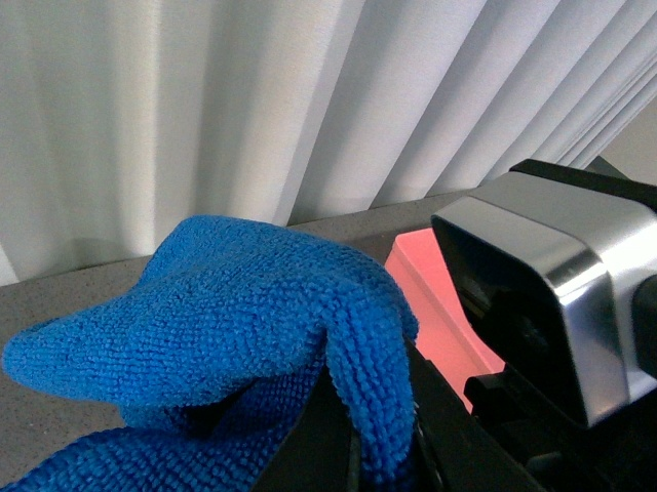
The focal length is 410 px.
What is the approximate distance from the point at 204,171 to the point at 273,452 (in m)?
0.459

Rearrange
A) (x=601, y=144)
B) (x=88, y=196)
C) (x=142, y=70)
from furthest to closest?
1. (x=601, y=144)
2. (x=88, y=196)
3. (x=142, y=70)

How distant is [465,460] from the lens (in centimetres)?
5.9

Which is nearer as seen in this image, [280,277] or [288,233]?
[280,277]

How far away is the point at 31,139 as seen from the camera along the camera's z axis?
36.7 centimetres

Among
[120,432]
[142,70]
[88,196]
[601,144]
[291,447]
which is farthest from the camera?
[601,144]

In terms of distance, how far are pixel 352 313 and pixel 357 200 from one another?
629 mm

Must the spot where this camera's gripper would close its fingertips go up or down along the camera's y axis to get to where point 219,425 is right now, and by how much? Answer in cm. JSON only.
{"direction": "down", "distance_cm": 2.4}

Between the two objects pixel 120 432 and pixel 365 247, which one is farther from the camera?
pixel 365 247

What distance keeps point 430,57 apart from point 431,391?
0.530 m

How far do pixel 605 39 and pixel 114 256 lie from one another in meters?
0.871

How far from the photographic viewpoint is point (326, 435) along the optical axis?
62 millimetres

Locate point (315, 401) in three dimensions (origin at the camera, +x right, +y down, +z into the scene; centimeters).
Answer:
(-0.2, 2.5, 6.8)

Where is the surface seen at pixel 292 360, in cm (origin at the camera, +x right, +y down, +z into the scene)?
(-0.7, 2.0, 7.6)

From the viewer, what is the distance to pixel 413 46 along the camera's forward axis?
492 mm

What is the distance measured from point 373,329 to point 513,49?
0.650 m

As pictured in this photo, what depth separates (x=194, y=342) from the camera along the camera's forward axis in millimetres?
83

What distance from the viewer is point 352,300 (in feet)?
0.229

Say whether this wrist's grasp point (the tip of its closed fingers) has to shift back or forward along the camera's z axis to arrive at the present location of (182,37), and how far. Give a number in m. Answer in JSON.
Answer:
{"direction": "forward", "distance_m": 0.234}

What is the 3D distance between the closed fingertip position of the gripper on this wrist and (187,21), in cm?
33.1

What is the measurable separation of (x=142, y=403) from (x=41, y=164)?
395 millimetres

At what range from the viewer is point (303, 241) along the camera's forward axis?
0.095 metres

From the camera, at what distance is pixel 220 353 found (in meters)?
0.080

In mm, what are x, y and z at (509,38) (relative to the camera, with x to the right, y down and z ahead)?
(251, -296, 562)

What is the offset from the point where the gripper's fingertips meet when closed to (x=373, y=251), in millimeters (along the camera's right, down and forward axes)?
(63, -22, 557)

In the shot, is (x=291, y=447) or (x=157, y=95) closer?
(x=291, y=447)

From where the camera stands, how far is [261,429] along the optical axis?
0.096 meters
